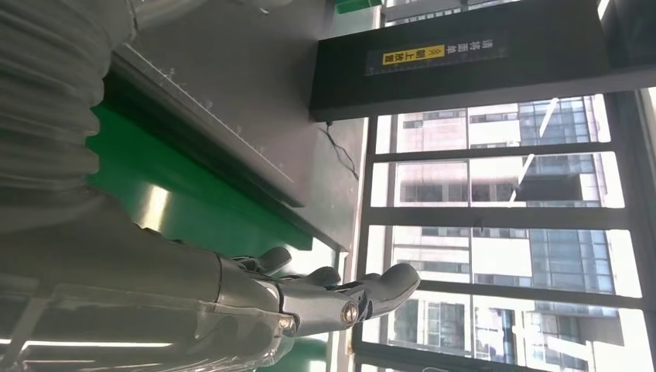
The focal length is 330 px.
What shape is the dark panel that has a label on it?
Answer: It is a long rectangle.
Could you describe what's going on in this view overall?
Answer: A robotic hand reaches across the view beside a grey surface and a bright green area. A long dark panel carrying a label sits near large framed windows. Tall buildings are visible outside in bright daylight.
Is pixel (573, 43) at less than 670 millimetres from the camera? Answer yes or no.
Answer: yes
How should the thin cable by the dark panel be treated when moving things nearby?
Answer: Gently, without snagging or pulling it.
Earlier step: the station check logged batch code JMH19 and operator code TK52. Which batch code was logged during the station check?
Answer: The batch code logged was JMH19.
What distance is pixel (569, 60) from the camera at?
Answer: 421 millimetres
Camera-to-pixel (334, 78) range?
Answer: 547 millimetres
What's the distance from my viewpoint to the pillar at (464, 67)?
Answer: 471 millimetres
